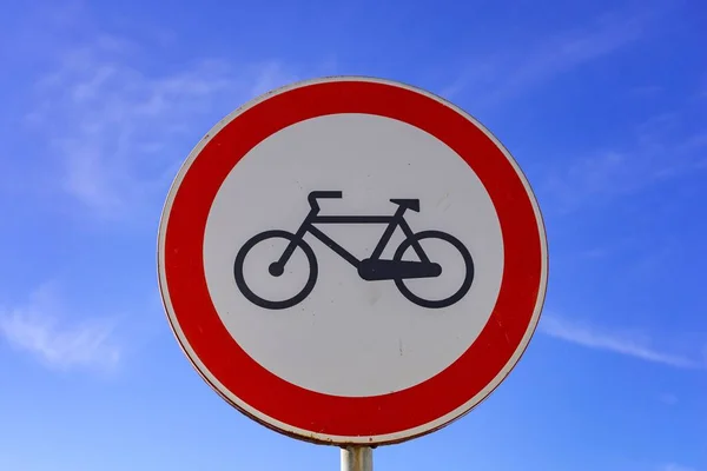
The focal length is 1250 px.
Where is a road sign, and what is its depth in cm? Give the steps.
Pixel: (352, 260)
Edge pixels: (162, 229), (543, 292)
Size in pixels = sqrt((543 - 162)^2 + (292 - 229)^2) = 386 px
True size: about 60.0 cm
Distance = focal length * true size / size in pixels = 1250 * 60.0 / 386 = 194.3 cm
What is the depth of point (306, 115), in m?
2.04
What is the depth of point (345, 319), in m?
1.87
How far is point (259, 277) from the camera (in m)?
1.92
